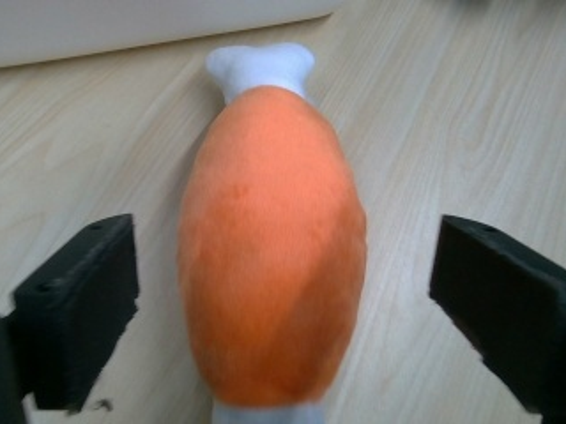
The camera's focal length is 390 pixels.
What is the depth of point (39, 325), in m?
0.062
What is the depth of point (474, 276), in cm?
8.2
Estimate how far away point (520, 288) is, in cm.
7.0
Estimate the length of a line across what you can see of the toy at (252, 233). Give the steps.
Actual size ≈ 6.8 cm
Edge pixels: (179, 233), (365, 233)
Size in the image = 365 - 179 = 186 px
